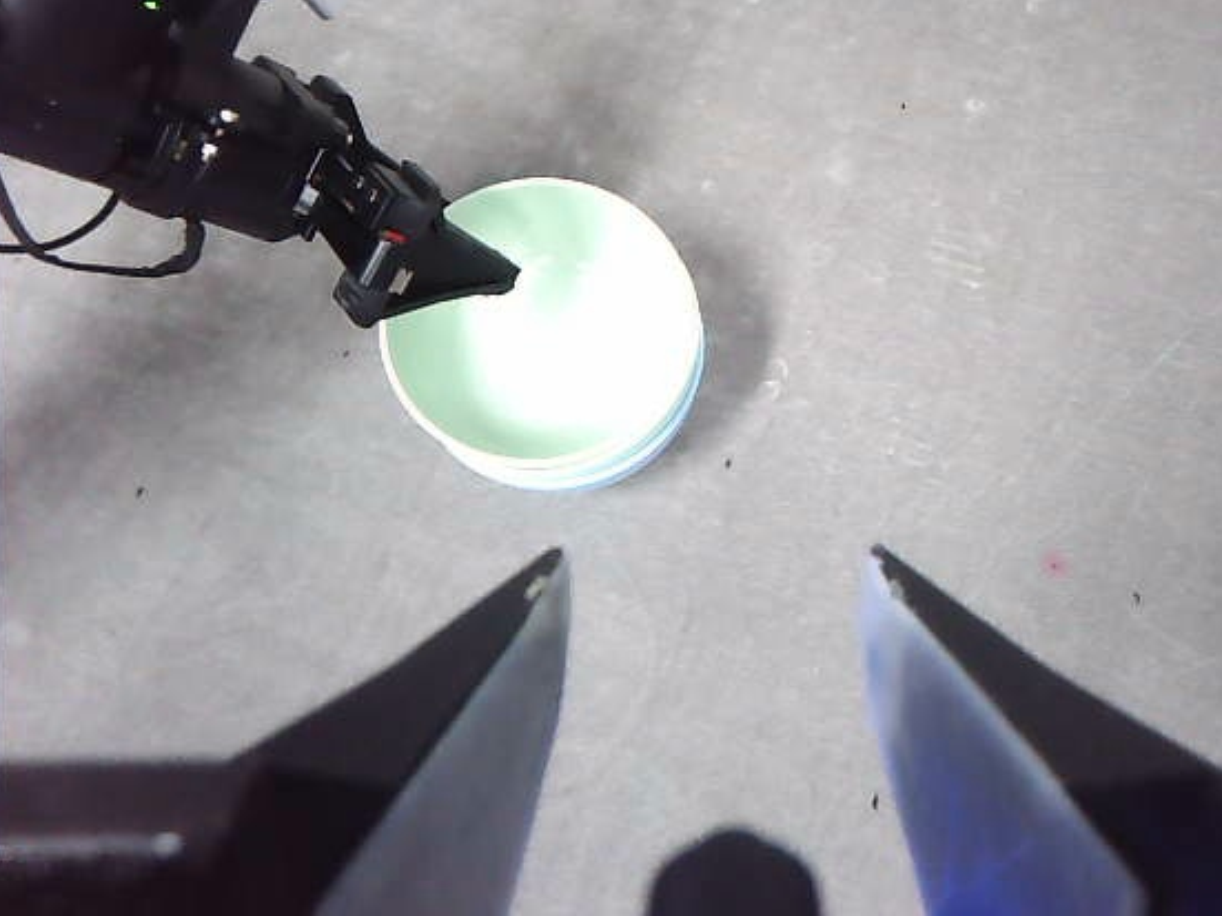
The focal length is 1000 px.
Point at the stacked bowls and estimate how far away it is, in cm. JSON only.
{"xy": [557, 318], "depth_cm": 50.0}
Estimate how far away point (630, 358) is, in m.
0.492
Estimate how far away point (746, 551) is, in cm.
46.9
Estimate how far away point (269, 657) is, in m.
0.467
